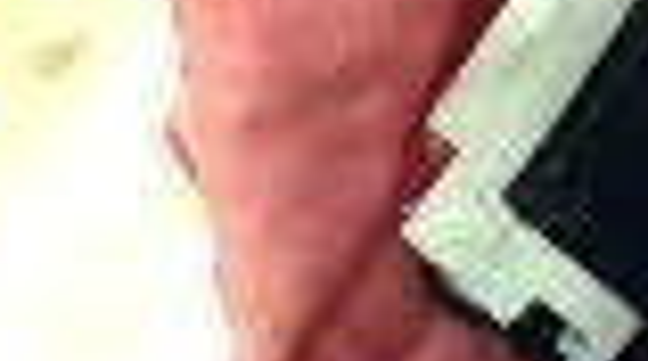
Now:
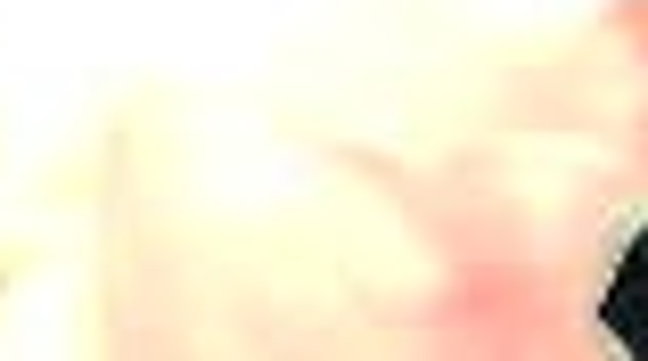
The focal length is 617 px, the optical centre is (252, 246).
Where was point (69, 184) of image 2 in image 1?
[56, 8]
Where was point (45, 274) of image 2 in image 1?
[40, 80]
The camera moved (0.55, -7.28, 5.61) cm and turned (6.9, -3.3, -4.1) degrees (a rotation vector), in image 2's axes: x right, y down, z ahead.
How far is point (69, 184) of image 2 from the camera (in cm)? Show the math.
Same point in image 1: (56, 8)
Lens distortion: too large to triangulate
Estimated depth ~ 30.1 cm
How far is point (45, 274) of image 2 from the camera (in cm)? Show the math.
Same point in image 1: (40, 80)
Lens distortion: too large to triangulate
Estimated depth ~ 28.4 cm
